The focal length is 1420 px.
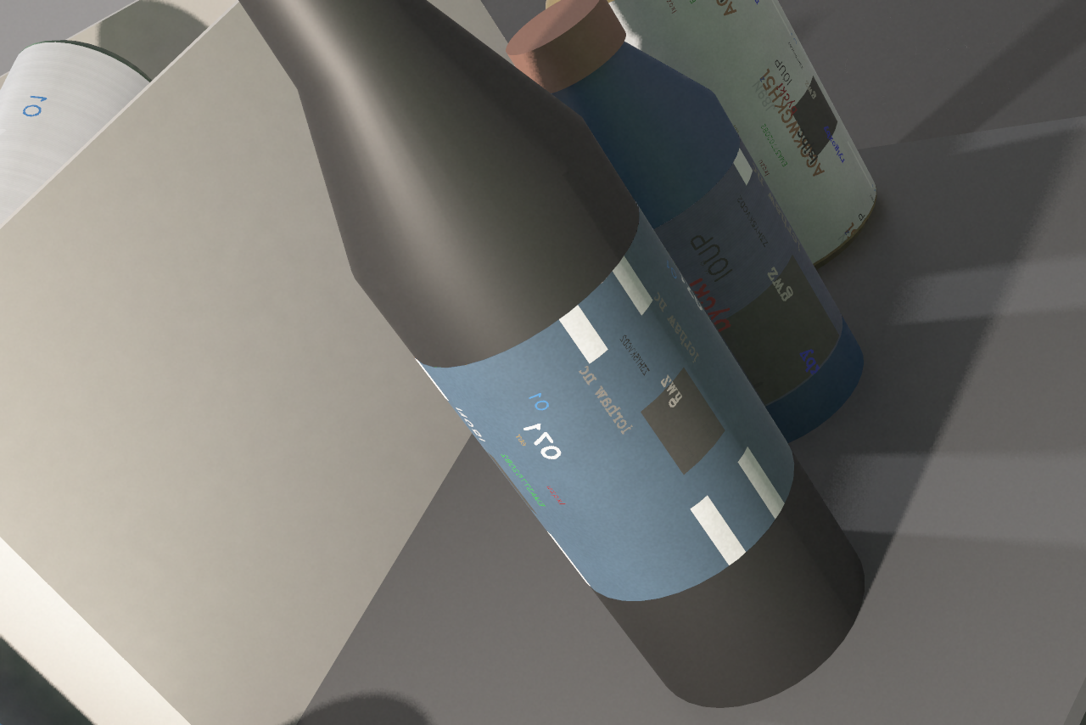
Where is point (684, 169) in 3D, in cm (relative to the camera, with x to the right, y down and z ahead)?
(3.7, -5.1, 37.5)

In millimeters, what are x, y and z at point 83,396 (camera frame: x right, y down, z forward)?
(-131, 10, 405)

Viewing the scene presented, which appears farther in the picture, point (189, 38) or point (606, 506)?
point (189, 38)

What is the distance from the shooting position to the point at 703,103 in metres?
0.383

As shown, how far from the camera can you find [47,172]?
0.529m

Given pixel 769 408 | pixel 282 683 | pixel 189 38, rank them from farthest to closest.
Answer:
pixel 189 38 → pixel 282 683 → pixel 769 408

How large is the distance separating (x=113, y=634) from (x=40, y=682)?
5.7 cm

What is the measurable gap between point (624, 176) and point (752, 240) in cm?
4.2

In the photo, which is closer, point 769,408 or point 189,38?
point 769,408

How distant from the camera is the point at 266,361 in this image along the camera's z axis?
0.459m

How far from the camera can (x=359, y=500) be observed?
479 millimetres

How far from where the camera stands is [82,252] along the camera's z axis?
413mm

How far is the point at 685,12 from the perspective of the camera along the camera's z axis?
43.3cm

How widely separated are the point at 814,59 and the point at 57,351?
2748mm

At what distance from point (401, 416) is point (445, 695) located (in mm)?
120

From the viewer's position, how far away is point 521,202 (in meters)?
0.280

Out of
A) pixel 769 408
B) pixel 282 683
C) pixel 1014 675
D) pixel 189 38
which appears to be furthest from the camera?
pixel 189 38

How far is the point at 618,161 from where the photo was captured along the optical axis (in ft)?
1.227

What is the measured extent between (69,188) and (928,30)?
2607 millimetres

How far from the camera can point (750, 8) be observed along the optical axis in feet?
1.455

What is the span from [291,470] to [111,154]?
11.3 cm

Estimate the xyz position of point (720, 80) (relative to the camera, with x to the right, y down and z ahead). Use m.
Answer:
(0.056, -0.088, 0.444)

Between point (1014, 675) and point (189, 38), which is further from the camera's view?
point (189, 38)
